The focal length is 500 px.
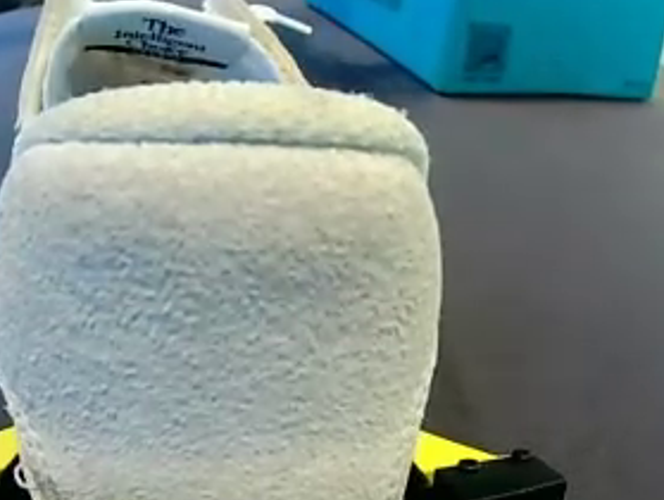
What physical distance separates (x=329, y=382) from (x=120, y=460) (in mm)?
30

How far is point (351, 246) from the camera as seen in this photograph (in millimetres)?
61

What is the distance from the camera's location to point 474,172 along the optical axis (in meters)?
0.285

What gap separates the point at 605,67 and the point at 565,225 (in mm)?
272

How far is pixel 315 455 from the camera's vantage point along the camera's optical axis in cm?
6.5

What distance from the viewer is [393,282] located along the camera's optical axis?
2.54 inches

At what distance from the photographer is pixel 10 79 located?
37.6 cm

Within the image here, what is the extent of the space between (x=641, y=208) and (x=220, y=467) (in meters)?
0.311

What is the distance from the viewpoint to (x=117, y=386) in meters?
0.057

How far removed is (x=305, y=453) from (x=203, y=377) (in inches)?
0.71

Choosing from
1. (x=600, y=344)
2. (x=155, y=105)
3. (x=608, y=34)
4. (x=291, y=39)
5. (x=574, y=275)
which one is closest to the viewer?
(x=155, y=105)

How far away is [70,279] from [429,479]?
7.0cm

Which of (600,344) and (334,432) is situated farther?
(600,344)

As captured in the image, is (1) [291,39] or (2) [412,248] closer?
(2) [412,248]

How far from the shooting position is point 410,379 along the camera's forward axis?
0.069 m

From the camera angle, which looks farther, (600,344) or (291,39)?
(291,39)

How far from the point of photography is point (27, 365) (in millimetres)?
56

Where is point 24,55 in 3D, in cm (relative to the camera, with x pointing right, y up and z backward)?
(-32.1, 21.5, -43.7)

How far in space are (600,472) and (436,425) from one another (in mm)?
63

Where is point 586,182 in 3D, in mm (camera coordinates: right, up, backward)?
(168, 42, -295)

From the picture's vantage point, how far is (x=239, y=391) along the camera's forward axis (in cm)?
6.0

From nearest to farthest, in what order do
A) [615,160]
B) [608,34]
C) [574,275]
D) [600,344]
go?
[600,344] → [574,275] → [615,160] → [608,34]

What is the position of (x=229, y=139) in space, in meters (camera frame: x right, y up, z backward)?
(-0.012, 0.013, -0.058)
